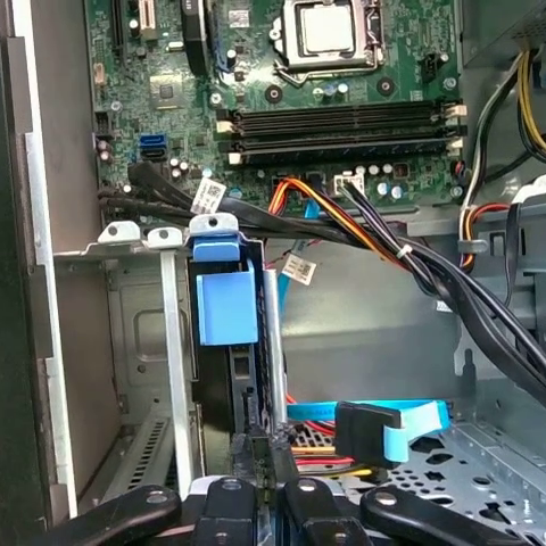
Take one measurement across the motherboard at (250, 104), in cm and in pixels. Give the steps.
Actual size ≈ 23.8 cm
Endpoints: (94, 104), (461, 104)
Size in the image = 461 - 94 = 367 px
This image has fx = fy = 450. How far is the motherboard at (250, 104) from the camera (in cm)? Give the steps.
Distance from the camera = focal length * actual size / size in the image = 450 * 23.8 / 367 = 29.2 cm
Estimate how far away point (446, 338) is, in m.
0.324
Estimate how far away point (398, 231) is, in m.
0.312
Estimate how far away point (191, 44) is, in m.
0.238
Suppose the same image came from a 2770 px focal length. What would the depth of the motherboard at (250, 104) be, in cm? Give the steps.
Distance from the camera = focal length * actual size / size in the image = 2770 * 23.8 / 367 = 179.6 cm
